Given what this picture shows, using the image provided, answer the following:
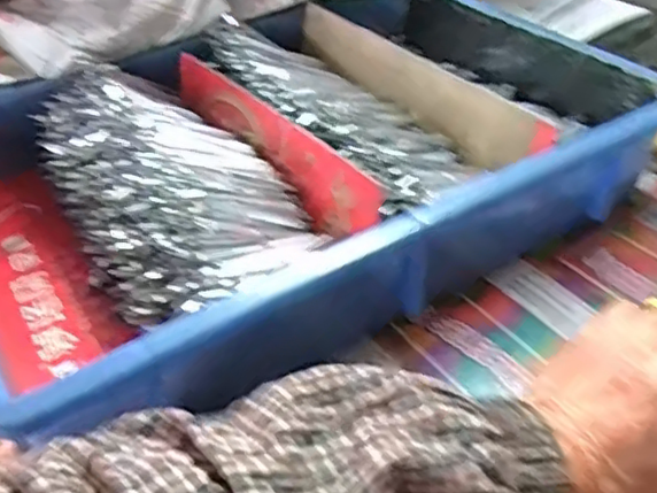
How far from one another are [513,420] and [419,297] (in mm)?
114

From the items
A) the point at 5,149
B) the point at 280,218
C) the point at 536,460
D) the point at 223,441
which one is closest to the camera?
the point at 223,441

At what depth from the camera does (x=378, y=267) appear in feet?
1.244

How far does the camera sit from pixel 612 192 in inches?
18.73

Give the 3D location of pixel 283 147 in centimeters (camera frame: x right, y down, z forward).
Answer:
(-2.9, -6.2, 45.7)

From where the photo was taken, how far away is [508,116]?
0.451 m

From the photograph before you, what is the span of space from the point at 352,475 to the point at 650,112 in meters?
0.284

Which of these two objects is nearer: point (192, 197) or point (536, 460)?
point (536, 460)

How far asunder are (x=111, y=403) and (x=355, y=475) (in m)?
0.106

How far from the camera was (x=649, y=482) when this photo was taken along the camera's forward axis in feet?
1.016

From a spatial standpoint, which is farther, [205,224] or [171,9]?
[171,9]

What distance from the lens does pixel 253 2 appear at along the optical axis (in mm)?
560

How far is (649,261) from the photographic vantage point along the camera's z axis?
18.29 inches

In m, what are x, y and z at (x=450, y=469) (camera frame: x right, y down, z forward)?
(0.043, 0.079, 0.275)

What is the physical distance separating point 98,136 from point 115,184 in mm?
40

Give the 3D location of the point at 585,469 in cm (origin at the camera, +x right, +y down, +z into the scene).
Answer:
(9.8, 8.5, 30.4)

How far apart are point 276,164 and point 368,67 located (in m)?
0.117

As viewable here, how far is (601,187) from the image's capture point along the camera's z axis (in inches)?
18.14

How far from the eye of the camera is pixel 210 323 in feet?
1.064

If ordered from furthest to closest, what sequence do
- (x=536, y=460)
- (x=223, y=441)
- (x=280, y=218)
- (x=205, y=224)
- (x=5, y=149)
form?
1. (x=5, y=149)
2. (x=280, y=218)
3. (x=205, y=224)
4. (x=536, y=460)
5. (x=223, y=441)

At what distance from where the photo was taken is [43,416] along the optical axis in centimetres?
29.3

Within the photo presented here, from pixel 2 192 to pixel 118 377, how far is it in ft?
0.895
